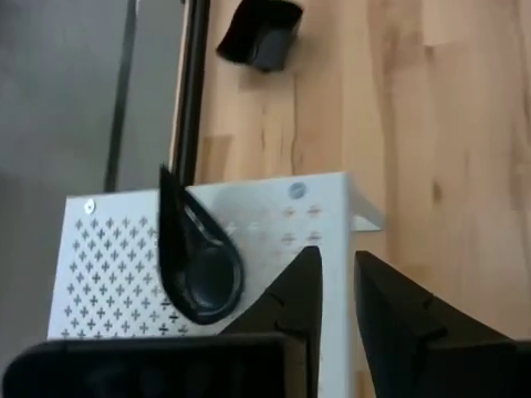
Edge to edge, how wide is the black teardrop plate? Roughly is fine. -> 4 cm
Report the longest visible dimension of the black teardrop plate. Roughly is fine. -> 8 cm
